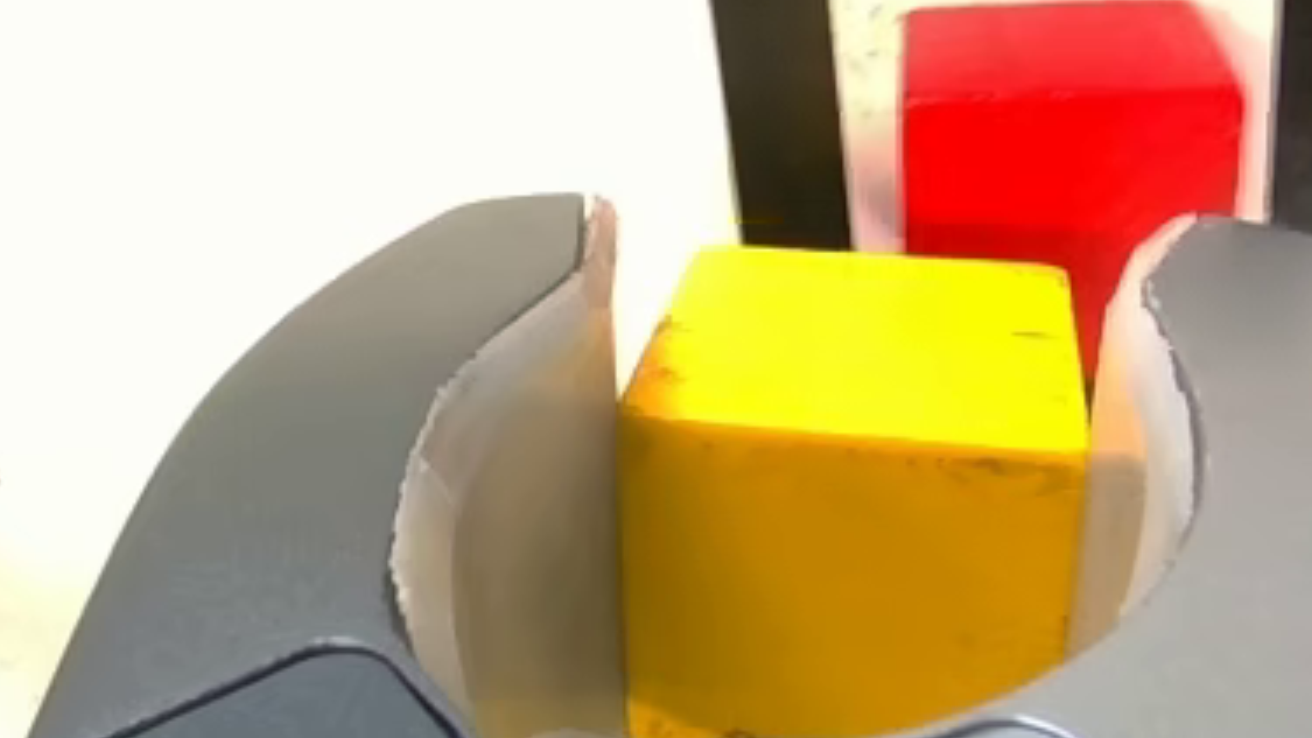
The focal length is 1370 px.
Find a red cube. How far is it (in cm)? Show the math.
Location: (1072, 127)
Edges: (904, 187), (1236, 187)
Size in the image = 1236 - 904 = 332 px
Physical size ≈ 3.8 cm
Depth = focal length * physical size / size in the image = 1370 * 3.8 / 332 = 15.7 cm
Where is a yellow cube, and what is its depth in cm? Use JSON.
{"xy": [939, 571], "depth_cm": 11.4}
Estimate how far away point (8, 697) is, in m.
0.318
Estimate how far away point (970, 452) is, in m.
0.110
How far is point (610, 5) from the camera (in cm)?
20.9
